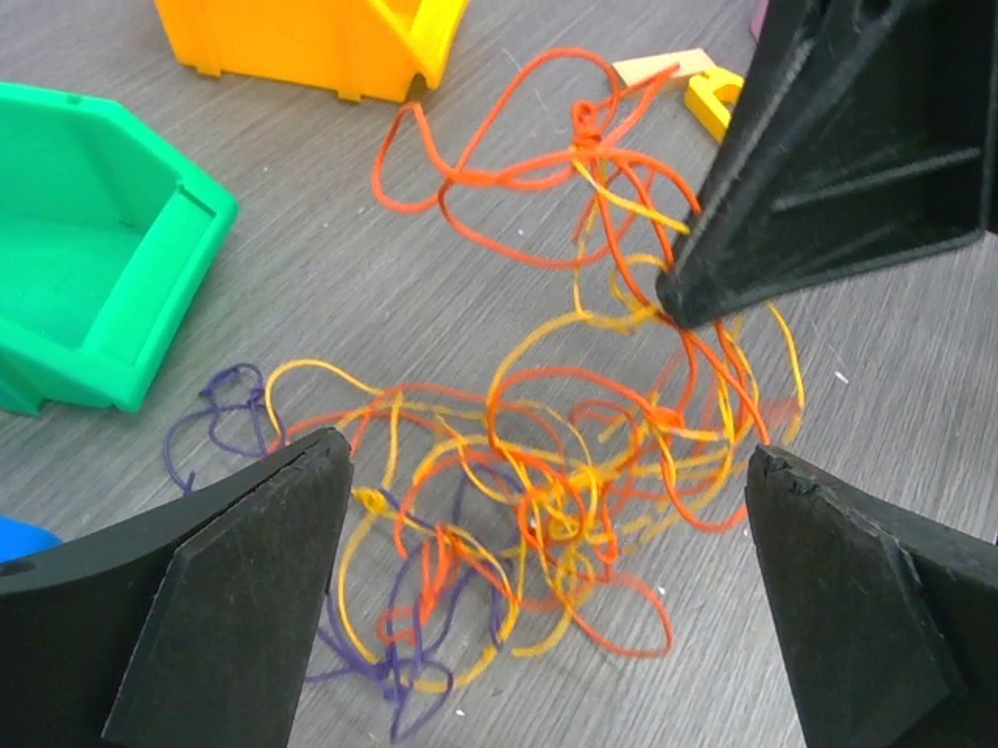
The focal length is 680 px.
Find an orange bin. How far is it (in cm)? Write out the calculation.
Location: (356, 47)
Endpoints: (173, 51), (448, 51)
Size in pixels = 448 - 173 = 275 px
Real size ≈ 17.1 cm
Distance from the camera = focal length · real size / size in pixels = 680 · 17.1 / 275 = 42.3 cm
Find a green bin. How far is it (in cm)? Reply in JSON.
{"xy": [67, 222], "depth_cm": 34.6}
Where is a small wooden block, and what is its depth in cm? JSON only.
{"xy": [691, 61], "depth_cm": 48.0}
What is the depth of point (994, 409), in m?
0.363
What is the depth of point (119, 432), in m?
0.295
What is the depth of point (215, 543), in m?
0.090
